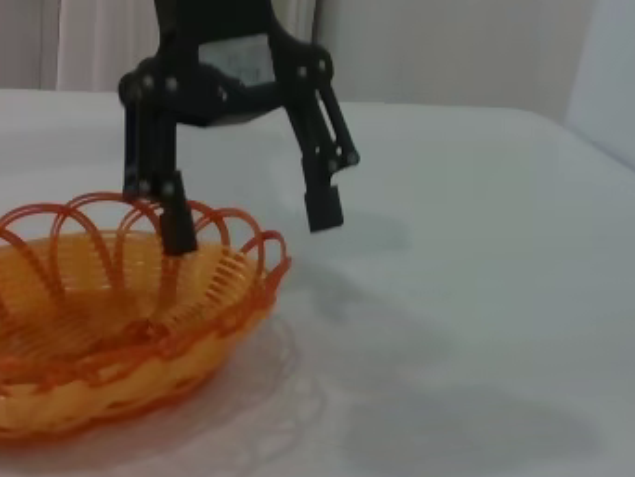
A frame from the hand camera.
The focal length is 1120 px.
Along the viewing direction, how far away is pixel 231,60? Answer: 0.413 metres
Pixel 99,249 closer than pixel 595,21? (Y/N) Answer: Y
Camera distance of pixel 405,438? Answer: 0.420 metres
